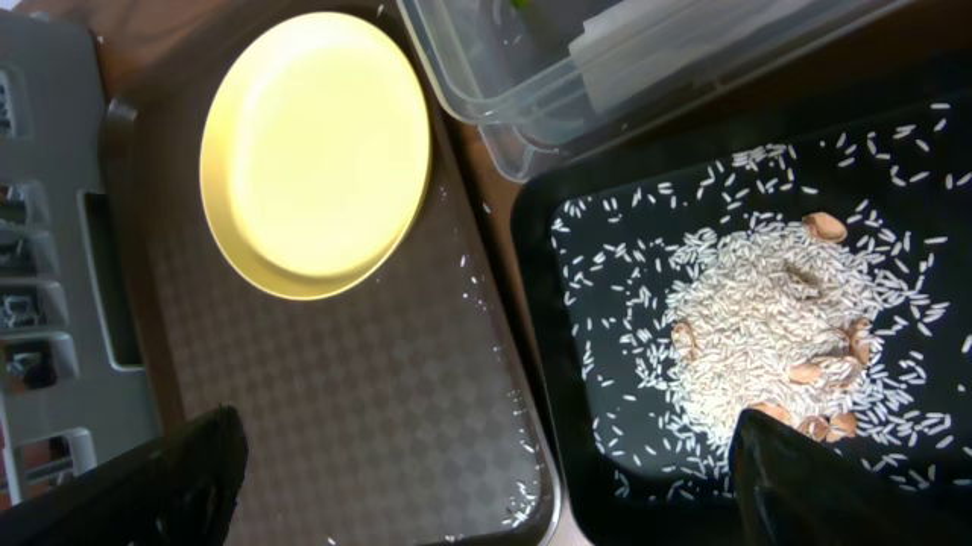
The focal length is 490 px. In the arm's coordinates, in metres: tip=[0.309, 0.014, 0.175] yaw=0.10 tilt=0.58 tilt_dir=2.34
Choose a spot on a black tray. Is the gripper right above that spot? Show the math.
Black tray: pixel (872, 106)
Going straight down, the gripper lands at: (611, 344)
Error right in the picture ≈ 0.114 m
Error up in the picture ≈ 0.111 m
Picture right, in the arm's axes = (cos(yaw), sin(yaw)) = (cos(0.10), sin(0.10)) = (0.995, 0.100)
Picture up, in the arm's axes = (-sin(yaw), cos(yaw)) = (-0.100, 0.995)
Move = error right × picture right + error up × picture up = 0.114 × (0.995, 0.100) + 0.111 × (-0.100, 0.995) = (0.102, 0.122) m
Target = tip + move = (0.309, 0.014) + (0.102, 0.122) = (0.411, 0.136) m
Length of the move = √(0.102² + 0.122²) = 0.159 m
Lined up (within 0.02 m)? 0.159 ≥ 0.02, so no
